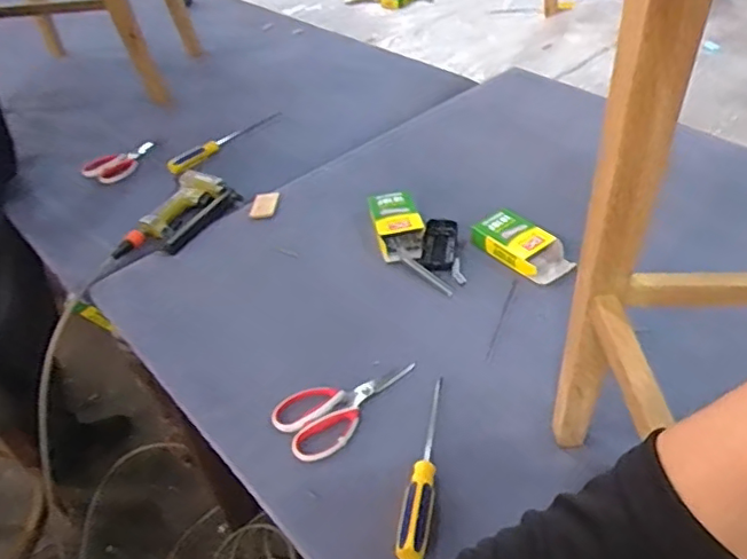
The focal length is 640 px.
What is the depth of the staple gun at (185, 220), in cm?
115.5
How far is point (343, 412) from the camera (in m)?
0.81
